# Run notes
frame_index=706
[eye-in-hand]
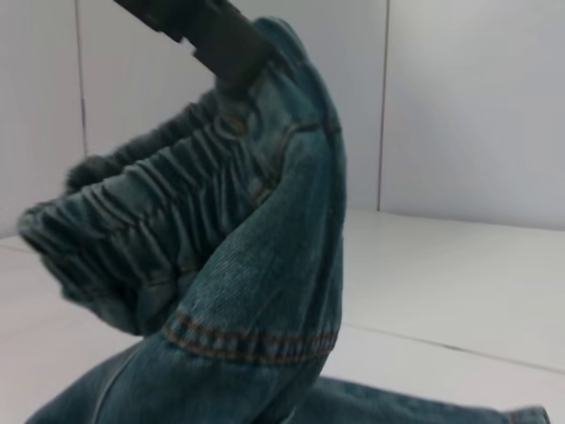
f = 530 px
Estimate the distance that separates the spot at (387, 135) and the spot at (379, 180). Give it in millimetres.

About 90 mm.

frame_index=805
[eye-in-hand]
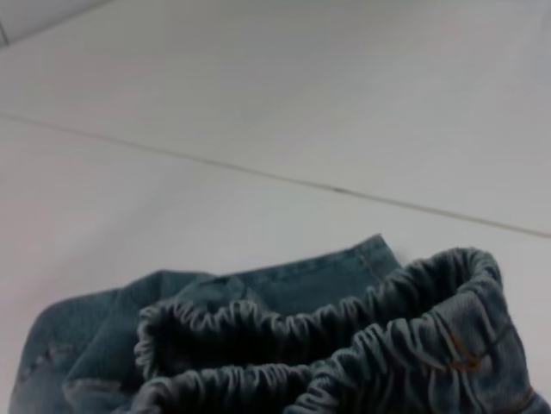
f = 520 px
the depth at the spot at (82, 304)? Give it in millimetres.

About 318 mm.

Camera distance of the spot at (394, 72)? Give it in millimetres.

About 639 mm.

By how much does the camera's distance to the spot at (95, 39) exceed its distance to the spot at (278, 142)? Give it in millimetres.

About 342 mm.

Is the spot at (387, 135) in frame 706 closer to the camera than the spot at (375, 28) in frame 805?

No.

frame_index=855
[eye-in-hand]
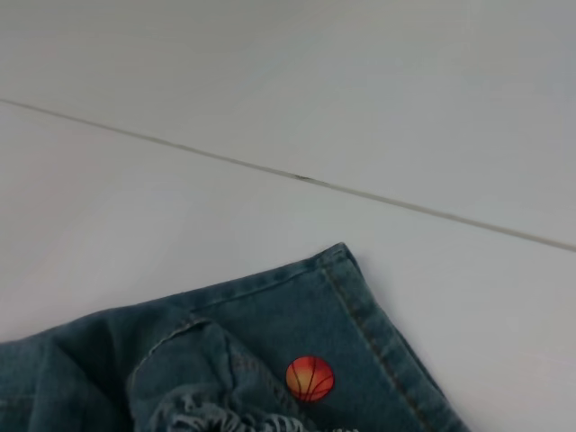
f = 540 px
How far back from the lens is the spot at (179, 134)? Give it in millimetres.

About 484 mm.

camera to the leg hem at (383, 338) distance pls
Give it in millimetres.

About 317 mm.

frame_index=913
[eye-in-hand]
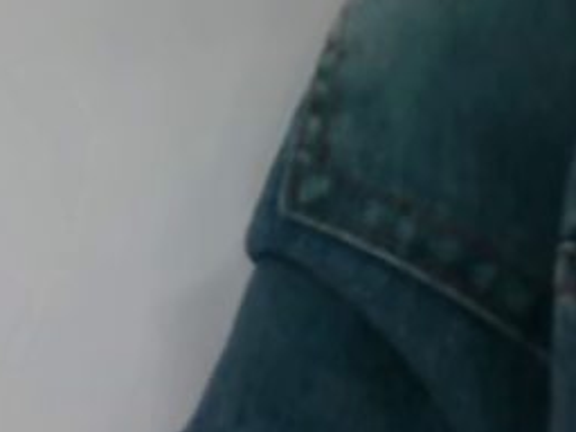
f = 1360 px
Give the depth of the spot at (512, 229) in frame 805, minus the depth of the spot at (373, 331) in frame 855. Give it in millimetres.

69 mm.

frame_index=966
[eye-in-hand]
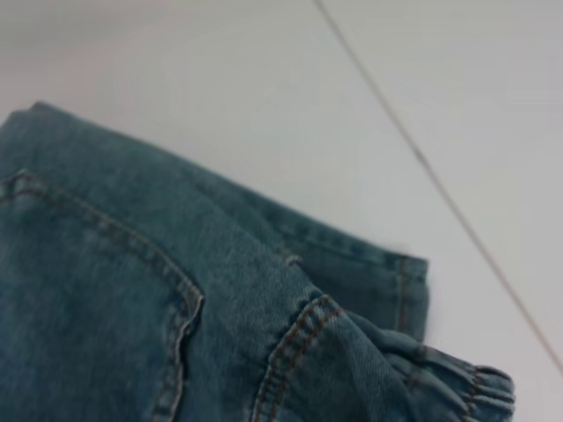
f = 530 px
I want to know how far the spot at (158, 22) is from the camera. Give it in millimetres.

About 330 mm.

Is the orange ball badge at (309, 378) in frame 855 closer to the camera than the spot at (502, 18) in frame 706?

Yes.

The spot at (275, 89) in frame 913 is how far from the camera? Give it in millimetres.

About 275 mm.

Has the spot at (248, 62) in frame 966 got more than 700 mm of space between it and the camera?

No.

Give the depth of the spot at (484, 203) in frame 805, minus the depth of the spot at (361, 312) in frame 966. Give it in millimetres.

125 mm.

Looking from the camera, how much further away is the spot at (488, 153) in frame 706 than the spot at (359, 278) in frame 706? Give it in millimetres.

About 318 mm.

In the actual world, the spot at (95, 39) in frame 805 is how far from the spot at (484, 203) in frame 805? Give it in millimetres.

About 713 mm.

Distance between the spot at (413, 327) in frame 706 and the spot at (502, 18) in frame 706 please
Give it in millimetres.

About 657 mm.

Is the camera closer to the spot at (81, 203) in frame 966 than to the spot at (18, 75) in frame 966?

Yes.

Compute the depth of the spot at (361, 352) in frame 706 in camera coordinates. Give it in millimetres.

About 432 mm.

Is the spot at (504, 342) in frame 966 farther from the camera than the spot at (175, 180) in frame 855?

No.

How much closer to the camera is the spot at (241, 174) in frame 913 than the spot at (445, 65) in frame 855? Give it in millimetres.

252 mm.

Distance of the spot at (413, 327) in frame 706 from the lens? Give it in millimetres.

About 487 mm.

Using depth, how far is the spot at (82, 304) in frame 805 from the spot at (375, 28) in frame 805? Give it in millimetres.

About 617 mm.

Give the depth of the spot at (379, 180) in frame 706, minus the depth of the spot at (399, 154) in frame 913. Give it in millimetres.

845 mm.

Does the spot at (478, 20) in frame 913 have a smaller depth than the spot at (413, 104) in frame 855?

Yes.

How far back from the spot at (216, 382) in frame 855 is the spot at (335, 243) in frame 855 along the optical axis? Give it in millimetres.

About 118 mm.

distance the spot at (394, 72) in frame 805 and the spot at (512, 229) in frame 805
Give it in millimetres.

About 310 mm.

